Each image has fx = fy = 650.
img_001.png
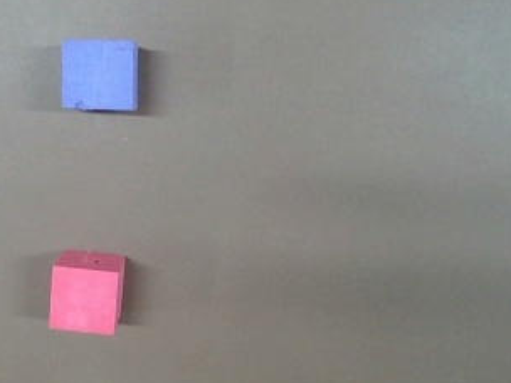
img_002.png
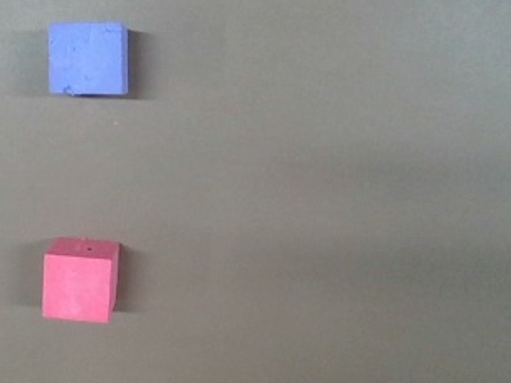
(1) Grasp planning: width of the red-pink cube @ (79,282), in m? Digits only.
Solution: 0.067
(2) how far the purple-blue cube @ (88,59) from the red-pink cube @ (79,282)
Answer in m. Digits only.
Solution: 0.195
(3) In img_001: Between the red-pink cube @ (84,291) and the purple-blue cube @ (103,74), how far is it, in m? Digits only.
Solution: 0.193
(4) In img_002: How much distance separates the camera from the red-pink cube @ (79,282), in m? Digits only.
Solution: 0.577
